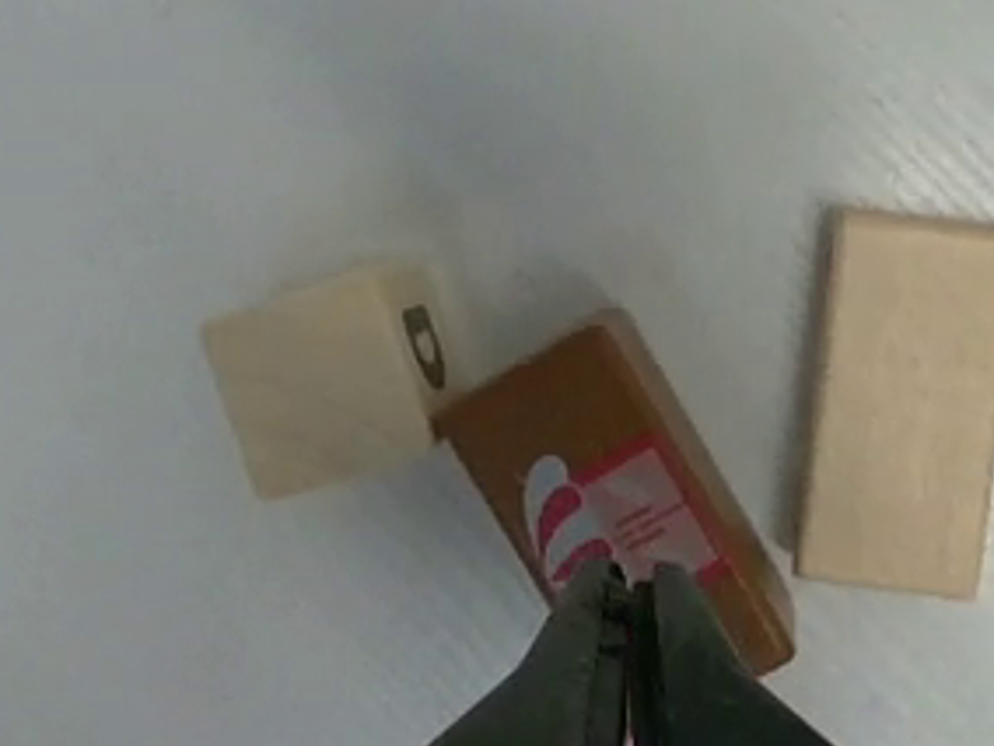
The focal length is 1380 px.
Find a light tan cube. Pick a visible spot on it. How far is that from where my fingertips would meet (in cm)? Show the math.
Where the fingertips would meet: pixel (624, 590), depth ≈ 14.9 cm
Light tan cube: pixel (334, 373), depth ≈ 20.8 cm
Ahead = object depth - fingertip depth = 20.8 - 14.9 = 5.9 cm
Right of the fingertips ≈ -4.5 cm
Down from the fingertips ≈ -2.3 cm
Total distance = √(ahead² + right² + down²) = √(5.9² + (-4.5)² + (-2.3)²) = 7.8 cm
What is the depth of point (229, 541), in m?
0.242
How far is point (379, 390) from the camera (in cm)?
20.8
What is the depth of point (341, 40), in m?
0.229
